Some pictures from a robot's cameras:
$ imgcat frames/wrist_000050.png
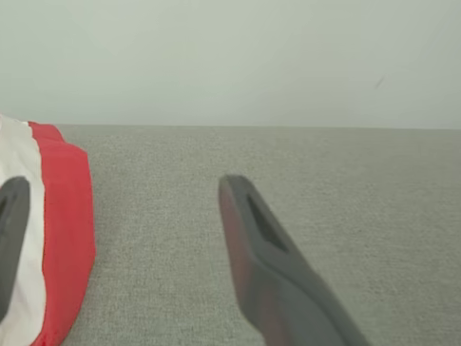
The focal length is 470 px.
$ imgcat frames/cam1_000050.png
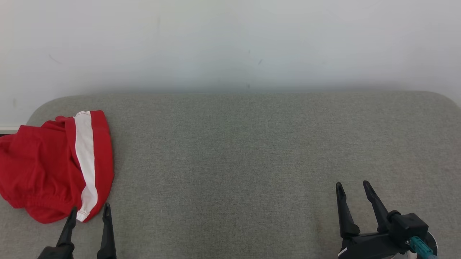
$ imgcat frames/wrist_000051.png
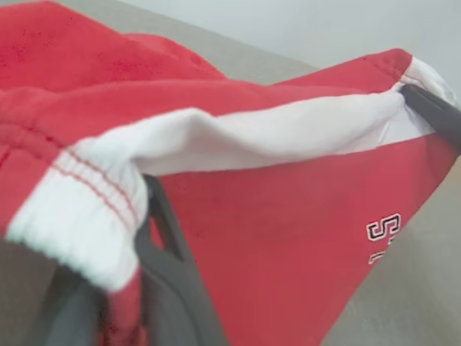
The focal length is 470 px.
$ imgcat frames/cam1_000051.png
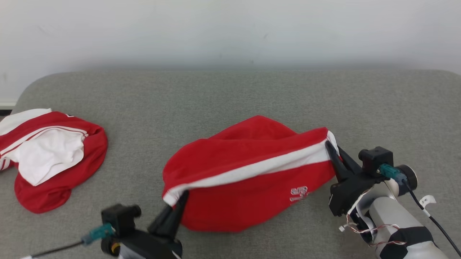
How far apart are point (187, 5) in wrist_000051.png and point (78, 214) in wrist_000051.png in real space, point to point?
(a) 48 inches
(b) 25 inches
b
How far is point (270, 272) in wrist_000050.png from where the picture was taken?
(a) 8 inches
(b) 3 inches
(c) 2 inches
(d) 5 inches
b
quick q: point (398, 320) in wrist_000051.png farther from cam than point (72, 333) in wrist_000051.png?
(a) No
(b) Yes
b
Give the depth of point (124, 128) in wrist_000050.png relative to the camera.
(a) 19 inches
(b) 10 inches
a
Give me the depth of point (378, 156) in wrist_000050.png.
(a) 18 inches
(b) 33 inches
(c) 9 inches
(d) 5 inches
a
